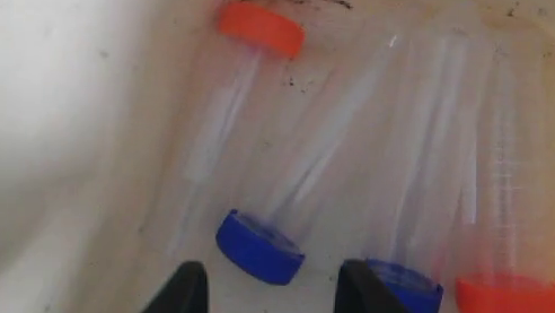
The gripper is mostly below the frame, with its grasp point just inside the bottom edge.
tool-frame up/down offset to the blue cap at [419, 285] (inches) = 1.8 down
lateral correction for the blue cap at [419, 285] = right
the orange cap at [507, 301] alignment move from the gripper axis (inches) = 3.2 right, 1.8 down
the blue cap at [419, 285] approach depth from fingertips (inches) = 2.8
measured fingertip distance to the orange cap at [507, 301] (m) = 0.113
